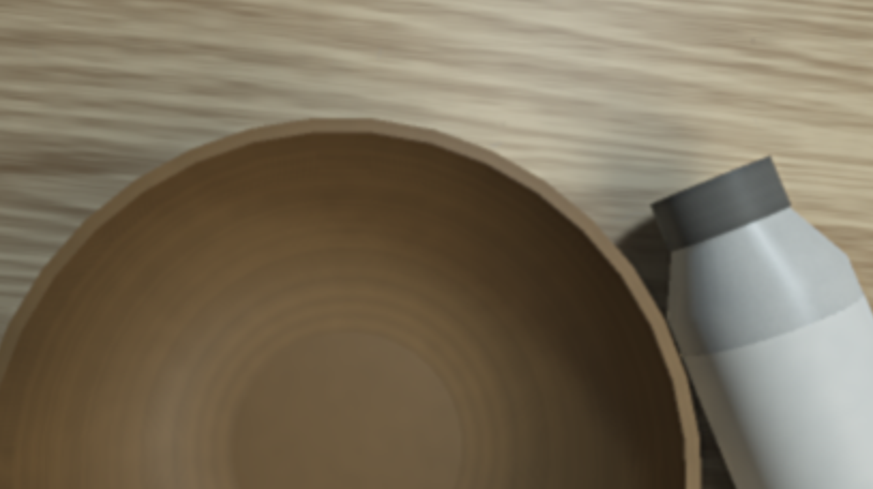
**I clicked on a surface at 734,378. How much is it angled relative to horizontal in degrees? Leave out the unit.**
57

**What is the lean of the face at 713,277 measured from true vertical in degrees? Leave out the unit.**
37

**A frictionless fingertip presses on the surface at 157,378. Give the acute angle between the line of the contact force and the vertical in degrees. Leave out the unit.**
36

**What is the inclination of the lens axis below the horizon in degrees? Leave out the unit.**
82

